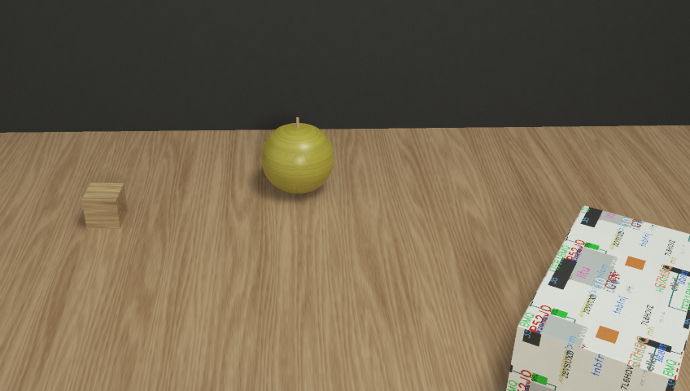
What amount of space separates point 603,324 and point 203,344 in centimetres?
27.6

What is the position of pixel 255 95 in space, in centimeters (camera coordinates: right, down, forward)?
(-9.5, -10.6, 85.1)

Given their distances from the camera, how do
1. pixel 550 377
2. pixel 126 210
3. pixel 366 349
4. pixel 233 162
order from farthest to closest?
1. pixel 233 162
2. pixel 126 210
3. pixel 366 349
4. pixel 550 377

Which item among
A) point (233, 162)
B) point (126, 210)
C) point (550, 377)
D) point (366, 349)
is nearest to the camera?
point (550, 377)

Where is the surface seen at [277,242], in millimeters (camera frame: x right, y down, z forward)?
(-59, 40, 689)

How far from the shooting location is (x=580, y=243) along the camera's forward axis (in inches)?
22.96

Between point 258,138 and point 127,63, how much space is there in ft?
0.507

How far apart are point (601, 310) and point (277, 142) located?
0.332 meters

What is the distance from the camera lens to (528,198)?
0.763m

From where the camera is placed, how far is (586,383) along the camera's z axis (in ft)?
1.633

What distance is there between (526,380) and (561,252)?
0.103 meters

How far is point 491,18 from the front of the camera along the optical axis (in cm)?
82.6

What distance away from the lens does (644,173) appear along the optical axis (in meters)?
0.809

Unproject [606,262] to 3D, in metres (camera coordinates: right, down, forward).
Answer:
(0.184, 0.047, 0.563)

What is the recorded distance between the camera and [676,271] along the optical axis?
0.556m

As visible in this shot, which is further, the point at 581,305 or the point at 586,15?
the point at 586,15

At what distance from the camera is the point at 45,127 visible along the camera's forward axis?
2.797ft

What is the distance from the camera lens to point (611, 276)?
1.802ft

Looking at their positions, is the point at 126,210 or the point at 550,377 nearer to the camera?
the point at 550,377

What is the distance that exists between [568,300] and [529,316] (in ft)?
0.110

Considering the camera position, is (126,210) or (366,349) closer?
(366,349)

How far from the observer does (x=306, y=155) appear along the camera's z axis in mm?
721

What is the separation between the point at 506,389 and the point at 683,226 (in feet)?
0.972
